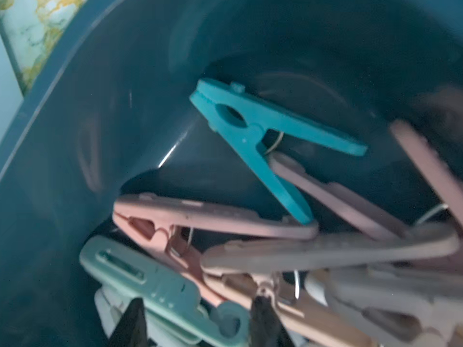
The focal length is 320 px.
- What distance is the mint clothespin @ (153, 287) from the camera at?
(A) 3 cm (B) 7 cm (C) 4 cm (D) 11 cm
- D
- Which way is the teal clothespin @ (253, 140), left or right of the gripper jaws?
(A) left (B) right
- B
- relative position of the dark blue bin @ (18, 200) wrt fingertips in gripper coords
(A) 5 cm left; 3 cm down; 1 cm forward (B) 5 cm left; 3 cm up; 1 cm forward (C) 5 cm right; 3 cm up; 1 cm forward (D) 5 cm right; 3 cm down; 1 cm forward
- B
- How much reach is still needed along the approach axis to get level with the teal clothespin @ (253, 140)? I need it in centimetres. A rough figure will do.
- 3 cm.
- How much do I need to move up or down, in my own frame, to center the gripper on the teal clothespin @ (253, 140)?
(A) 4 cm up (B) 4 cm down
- A
